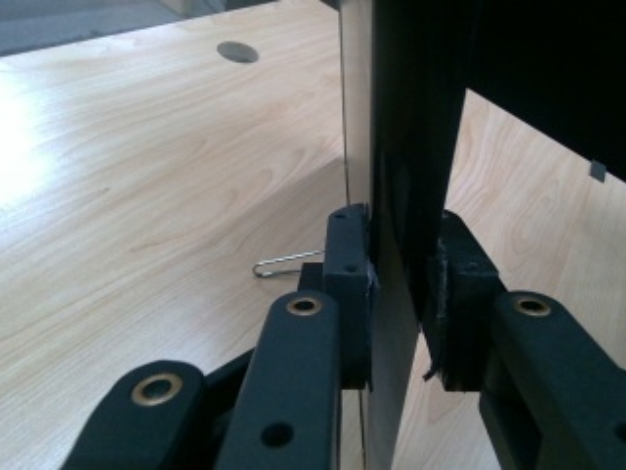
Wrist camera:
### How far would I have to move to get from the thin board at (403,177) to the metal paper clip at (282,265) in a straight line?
Around 253mm, point to point.

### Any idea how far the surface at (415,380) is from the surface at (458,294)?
229mm or so.

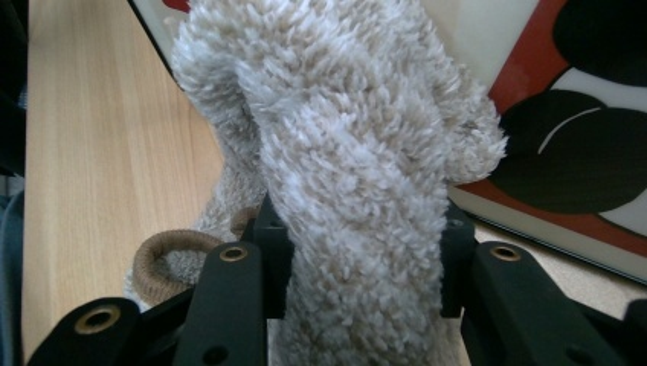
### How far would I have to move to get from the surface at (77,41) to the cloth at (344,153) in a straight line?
Around 288mm, point to point.

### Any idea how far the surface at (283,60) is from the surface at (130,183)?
156mm or so.

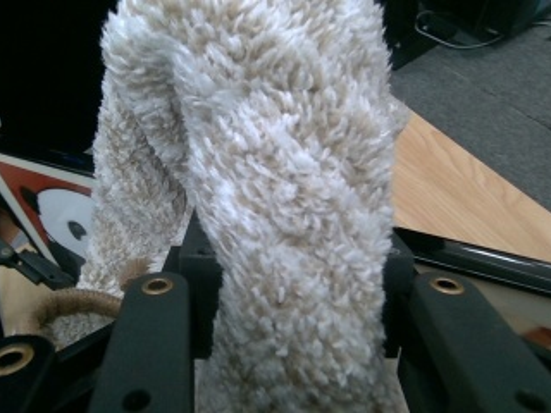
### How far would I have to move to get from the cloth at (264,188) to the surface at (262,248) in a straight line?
Around 12mm, point to point.

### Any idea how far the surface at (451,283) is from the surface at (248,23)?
66mm or so.

